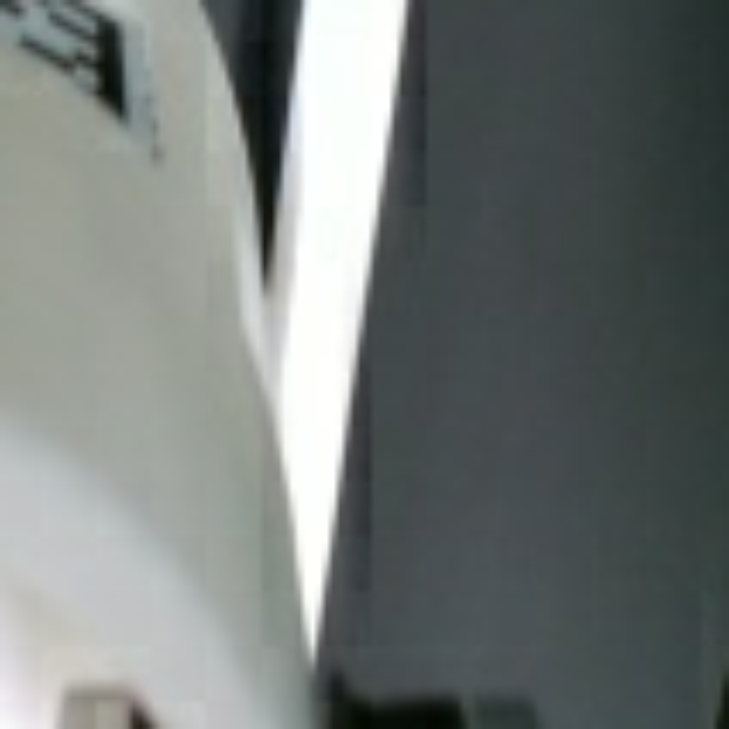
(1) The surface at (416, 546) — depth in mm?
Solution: Roughly 354 mm from the viewpoint.
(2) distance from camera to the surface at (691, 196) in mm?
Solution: Close to 353 mm.
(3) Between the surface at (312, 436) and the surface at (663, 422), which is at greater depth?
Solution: The surface at (663, 422) is further away.
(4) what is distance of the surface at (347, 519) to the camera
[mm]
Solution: 346 mm.
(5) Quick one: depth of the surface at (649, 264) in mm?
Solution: Roughly 354 mm from the viewpoint.
